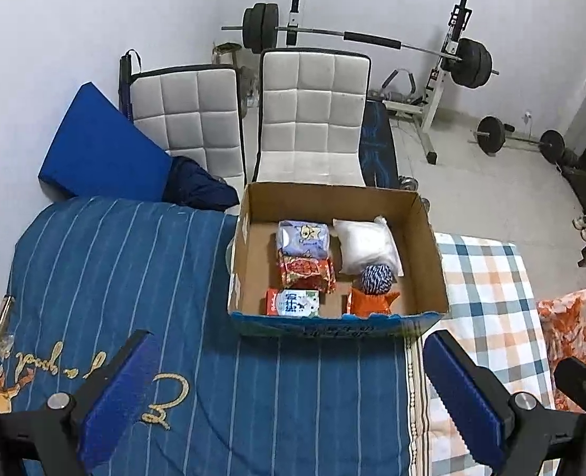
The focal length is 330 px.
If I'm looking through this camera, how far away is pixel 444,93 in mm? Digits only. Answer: 2097
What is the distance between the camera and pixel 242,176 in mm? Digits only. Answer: 1168
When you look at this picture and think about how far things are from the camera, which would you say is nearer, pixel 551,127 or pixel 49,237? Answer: pixel 49,237
